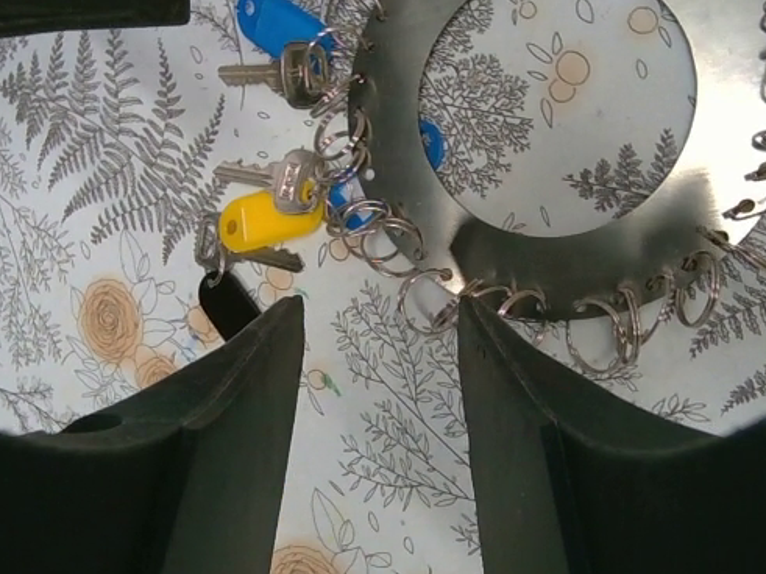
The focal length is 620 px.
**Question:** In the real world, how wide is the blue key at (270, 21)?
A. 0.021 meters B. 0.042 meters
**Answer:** A

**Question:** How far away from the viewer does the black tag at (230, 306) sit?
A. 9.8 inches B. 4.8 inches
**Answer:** A

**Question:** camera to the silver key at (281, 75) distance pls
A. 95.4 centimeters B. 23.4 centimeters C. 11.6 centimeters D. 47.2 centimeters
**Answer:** B

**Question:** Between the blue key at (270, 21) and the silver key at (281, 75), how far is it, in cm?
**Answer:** 2.1 centimeters

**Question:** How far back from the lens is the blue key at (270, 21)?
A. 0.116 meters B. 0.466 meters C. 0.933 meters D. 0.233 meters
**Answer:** D

